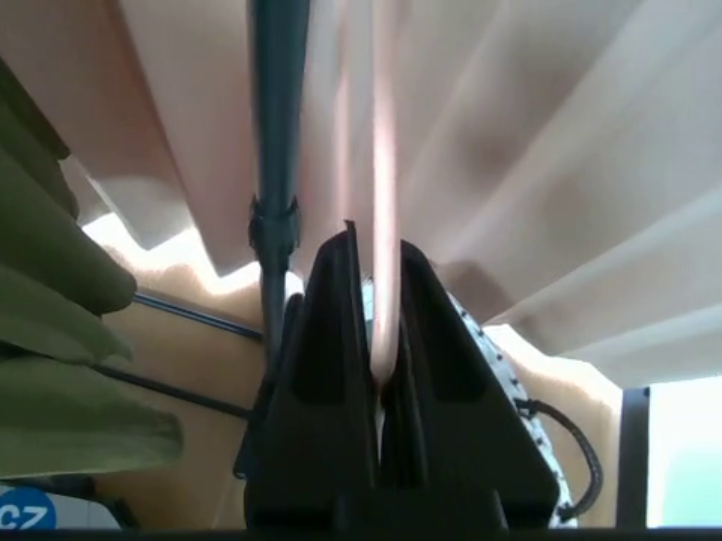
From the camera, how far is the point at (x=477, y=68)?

46.4 cm.

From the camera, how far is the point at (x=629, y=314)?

85.2 cm.

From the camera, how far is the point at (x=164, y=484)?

88.6 cm.

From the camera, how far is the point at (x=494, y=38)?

42.9 cm.

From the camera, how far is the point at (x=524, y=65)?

44.8 cm.

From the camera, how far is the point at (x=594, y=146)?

52.7 cm.

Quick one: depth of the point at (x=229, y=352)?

Roughly 97.0 cm.

